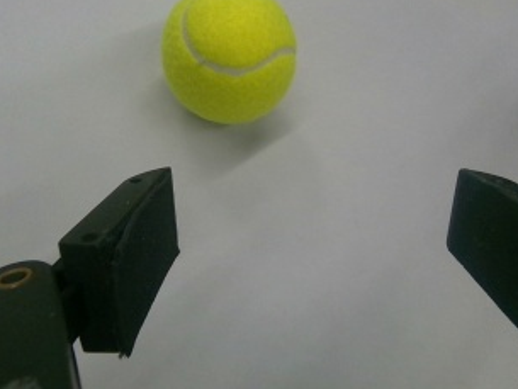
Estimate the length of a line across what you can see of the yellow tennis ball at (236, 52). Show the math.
True span: about 6.0 cm
Edge pixels: (162, 52), (294, 52)
Span in the image = 294 - 162 = 132 px
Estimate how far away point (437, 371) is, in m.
0.182
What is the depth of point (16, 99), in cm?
18.1
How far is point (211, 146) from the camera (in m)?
0.199
